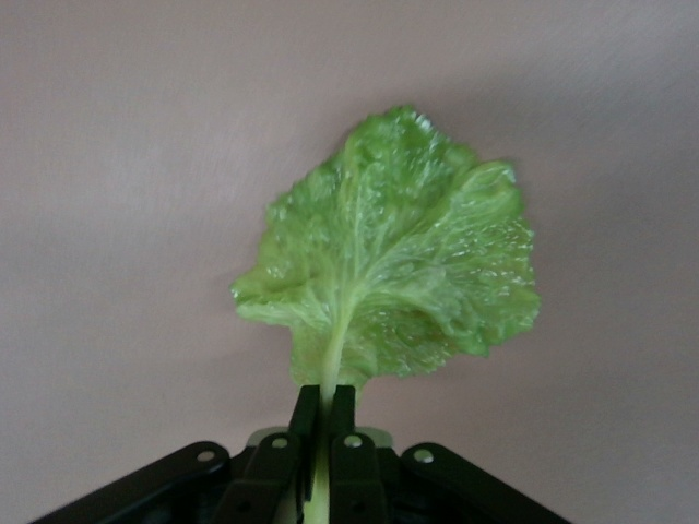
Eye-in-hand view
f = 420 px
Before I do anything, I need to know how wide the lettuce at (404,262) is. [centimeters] 13 cm
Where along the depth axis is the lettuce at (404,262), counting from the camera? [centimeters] 16 cm
